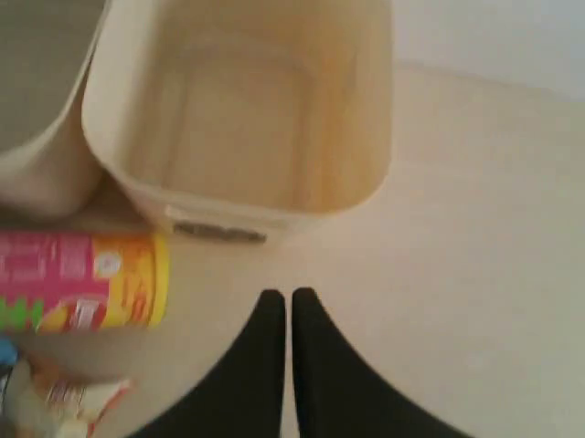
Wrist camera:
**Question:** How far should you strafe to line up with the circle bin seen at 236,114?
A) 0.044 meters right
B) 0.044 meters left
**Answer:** B

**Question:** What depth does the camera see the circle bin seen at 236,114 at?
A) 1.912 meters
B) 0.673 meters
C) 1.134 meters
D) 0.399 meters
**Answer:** D

